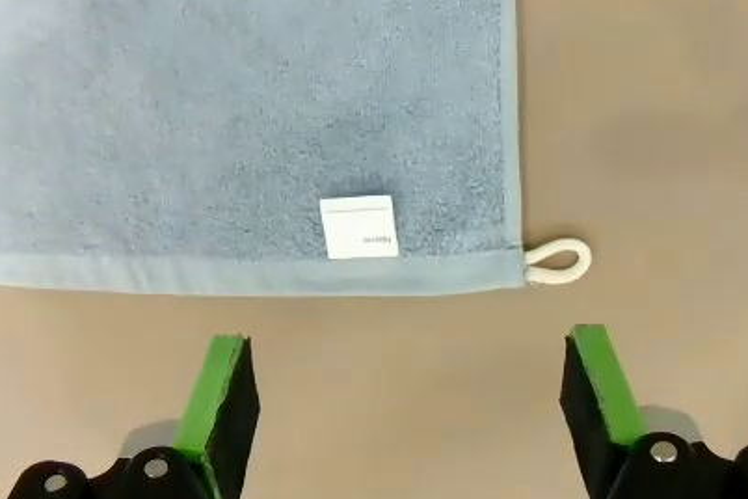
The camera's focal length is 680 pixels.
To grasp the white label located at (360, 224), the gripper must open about 3 cm.
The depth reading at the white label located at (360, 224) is 30 cm.
